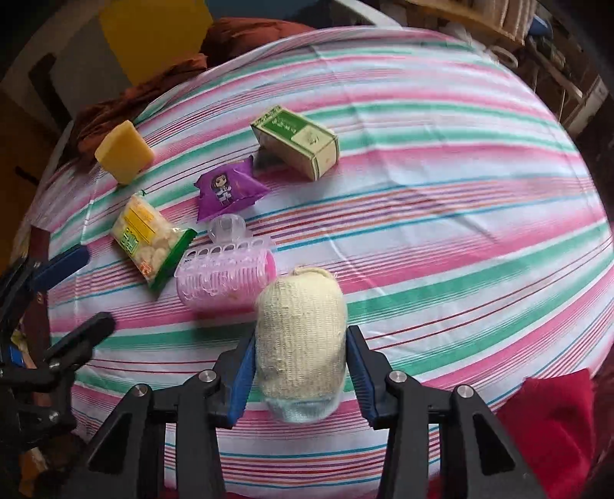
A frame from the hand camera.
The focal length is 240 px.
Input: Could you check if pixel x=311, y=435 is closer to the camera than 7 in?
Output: yes
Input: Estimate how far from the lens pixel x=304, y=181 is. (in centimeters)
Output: 17 cm
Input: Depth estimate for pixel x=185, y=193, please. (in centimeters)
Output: 19 cm
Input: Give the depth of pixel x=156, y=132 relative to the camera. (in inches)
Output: 9 in
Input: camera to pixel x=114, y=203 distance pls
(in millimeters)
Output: 212 mm
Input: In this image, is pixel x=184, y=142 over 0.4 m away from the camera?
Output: no
